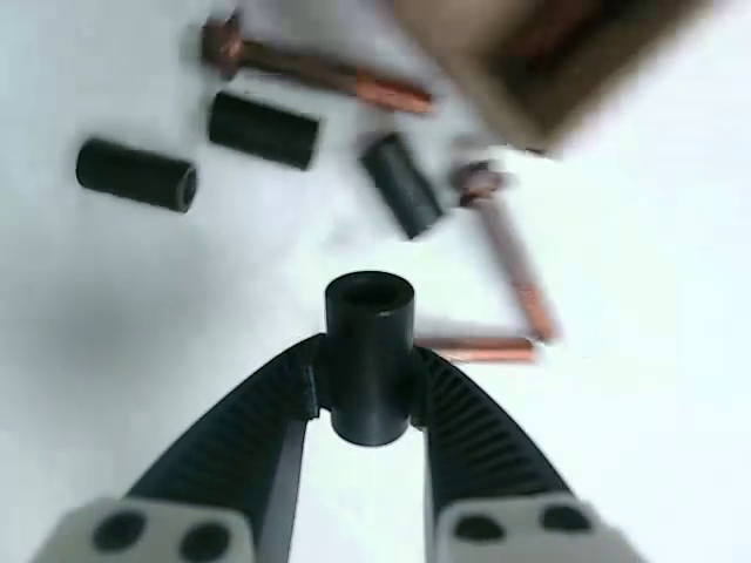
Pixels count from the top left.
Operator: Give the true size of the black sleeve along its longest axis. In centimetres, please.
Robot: 4.4
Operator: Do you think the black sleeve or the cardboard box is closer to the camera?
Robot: black sleeve
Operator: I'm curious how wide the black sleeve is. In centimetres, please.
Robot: 2.4
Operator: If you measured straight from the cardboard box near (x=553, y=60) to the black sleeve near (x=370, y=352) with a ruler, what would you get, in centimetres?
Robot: 10.7
